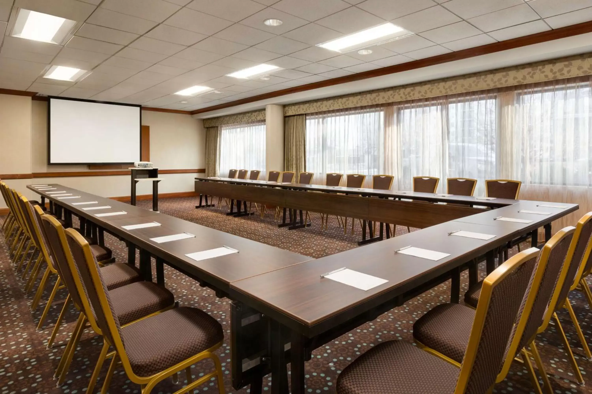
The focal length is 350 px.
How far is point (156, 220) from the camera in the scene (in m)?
2.74

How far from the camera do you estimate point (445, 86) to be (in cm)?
589

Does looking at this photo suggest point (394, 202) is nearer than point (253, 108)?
Yes

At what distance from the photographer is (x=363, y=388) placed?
1.11 metres

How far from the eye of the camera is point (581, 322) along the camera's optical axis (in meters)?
2.51

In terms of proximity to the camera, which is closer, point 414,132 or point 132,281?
point 132,281

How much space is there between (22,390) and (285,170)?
7.66 metres

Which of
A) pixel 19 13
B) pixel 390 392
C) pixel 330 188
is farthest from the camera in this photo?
pixel 330 188

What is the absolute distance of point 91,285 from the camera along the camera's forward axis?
1.23 m

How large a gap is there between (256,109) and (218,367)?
8.78m

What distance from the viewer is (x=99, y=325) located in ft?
4.54

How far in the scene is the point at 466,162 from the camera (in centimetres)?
594

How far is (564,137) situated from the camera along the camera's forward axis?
493cm

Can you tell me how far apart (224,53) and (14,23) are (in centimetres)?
242

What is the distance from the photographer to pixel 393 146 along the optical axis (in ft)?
22.6

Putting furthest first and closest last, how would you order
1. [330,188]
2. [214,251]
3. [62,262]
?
[330,188]
[214,251]
[62,262]

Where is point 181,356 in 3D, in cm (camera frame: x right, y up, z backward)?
(-43, -60, -133)

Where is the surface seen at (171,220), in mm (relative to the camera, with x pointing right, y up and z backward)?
(-971, -184, -2740)

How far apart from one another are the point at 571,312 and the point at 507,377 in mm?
591

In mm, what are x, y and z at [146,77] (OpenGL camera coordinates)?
(-2782, 2224, -6543)

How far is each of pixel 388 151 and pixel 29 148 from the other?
797 cm

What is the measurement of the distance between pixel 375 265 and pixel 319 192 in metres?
3.92

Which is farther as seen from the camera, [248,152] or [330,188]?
[248,152]
